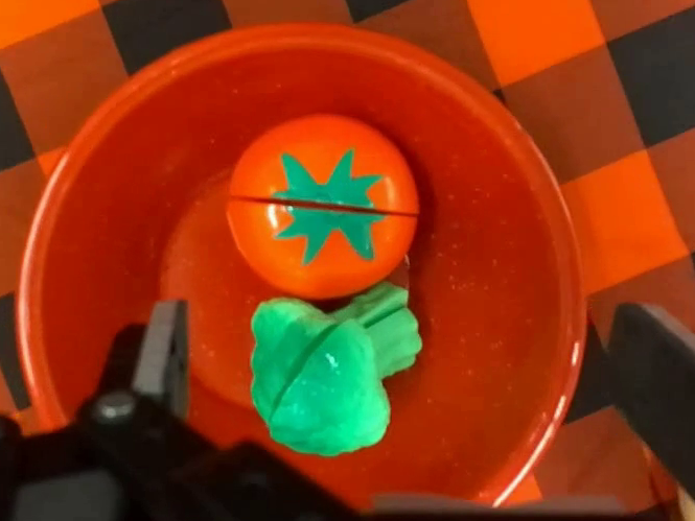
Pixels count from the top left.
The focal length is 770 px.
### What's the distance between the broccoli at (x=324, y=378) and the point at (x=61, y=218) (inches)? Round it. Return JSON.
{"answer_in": 3}

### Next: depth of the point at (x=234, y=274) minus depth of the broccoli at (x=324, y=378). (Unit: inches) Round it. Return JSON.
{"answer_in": 2}

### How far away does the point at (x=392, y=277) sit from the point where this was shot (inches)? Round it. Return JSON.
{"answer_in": 11}

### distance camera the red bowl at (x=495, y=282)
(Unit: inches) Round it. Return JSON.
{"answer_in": 10}

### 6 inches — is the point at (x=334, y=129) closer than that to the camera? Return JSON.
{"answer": false}

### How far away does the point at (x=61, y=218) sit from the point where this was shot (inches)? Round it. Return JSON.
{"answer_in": 8}

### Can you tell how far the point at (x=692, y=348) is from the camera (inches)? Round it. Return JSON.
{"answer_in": 6}

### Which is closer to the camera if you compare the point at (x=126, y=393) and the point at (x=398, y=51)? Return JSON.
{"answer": "point at (x=126, y=393)"}

